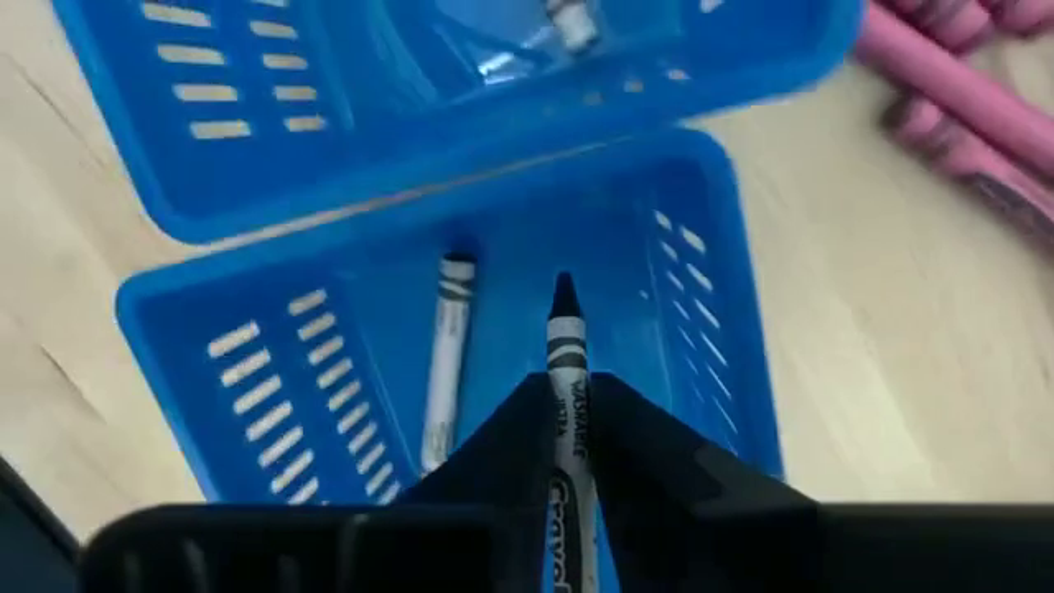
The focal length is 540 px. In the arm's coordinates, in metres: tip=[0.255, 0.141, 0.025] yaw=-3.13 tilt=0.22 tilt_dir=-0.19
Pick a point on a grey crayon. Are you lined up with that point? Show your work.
Grey crayon: pixel (565, 356)
Going straight down, the gripper lands at: (590, 327)
Error right in the image: about -0.002 m
Error up in the image: about 0.009 m, after correcting for the viewing angle (in raw pixels, the point is below the landing spot)
Image right, in the arm's axes = (cos(yaw), sin(yaw)) = (cos(-3.13), sin(-3.13)) = (-1.000, -0.012)
Image up, in the arm's axes = (-sin(yaw), cos(yaw)) = (0.012, -1.000)
Move = error right * image right + error up * image up = -0.002 * (-1.000, -0.012) + 0.009 * (0.012, -1.000) = (0.002, -0.009) m
Goal = tip + move = (0.255, 0.141) + (0.002, -0.009) = (0.257, 0.132) m
Length of the move = sqrt(0.002^2 + (-0.009)^2) = 0.009 m
Lined up (within 0.02 m)? 0.009 < 0.02, so yes
